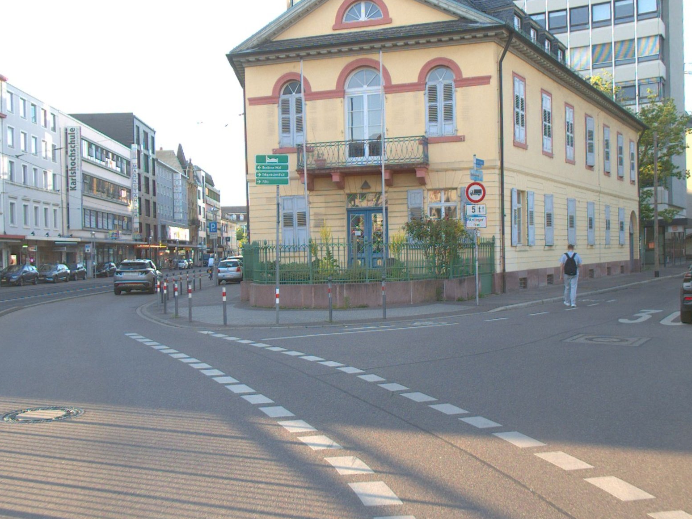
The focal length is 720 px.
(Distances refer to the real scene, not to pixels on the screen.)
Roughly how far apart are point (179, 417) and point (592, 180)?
33.5 metres

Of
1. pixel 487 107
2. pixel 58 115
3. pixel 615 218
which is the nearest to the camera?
pixel 487 107

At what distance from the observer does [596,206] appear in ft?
123

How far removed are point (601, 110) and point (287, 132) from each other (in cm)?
1966

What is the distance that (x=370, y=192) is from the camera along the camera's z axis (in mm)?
28521

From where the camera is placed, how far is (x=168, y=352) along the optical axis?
11.4 meters

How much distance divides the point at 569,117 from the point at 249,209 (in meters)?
15.6

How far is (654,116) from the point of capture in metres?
49.8

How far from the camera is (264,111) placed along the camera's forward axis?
1094 inches

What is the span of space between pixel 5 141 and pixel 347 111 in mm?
42172

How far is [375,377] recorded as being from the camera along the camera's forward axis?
904 cm

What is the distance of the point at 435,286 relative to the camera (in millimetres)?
22291

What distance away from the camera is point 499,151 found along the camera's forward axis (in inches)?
1014

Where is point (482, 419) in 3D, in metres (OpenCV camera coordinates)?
(1.27, 1.42, 6.77)

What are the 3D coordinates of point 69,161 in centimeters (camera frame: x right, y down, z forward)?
(-2811, -948, 7272)

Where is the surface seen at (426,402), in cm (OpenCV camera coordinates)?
(84, 142, 752)

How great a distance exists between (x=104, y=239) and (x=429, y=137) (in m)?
60.5

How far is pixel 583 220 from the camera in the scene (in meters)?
35.2

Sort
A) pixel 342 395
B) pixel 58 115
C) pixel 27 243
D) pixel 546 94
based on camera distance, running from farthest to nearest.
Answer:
1. pixel 58 115
2. pixel 27 243
3. pixel 546 94
4. pixel 342 395

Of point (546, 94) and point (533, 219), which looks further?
point (546, 94)

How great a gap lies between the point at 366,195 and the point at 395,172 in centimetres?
253

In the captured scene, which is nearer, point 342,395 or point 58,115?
point 342,395

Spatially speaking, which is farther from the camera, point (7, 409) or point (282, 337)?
point (282, 337)
